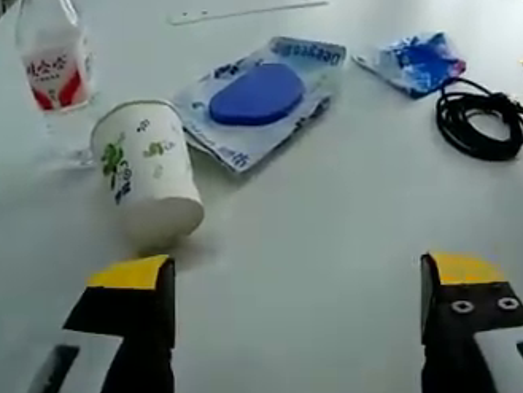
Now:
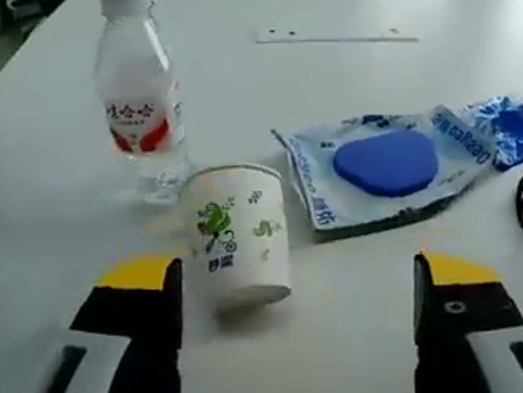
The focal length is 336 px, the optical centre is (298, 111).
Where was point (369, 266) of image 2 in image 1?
[288, 190]
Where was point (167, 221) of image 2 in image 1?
[92, 182]
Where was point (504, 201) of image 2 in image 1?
[424, 122]
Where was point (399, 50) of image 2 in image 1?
[308, 13]
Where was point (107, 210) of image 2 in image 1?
[40, 182]
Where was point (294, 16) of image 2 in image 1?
out of view
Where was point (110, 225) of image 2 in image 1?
[43, 194]
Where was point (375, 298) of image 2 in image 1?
[298, 218]
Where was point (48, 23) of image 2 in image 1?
out of view
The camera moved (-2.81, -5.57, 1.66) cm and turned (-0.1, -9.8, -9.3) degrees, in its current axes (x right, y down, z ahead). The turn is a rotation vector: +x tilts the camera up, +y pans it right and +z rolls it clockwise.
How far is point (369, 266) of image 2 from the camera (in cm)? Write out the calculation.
Same point in image 1: (288, 190)
Lens distortion: too large to triangulate
Depth ≈ 22.8 cm
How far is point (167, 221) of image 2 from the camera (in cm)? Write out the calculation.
Same point in image 1: (92, 182)
Lens distortion: too large to triangulate
Depth ≈ 24.4 cm
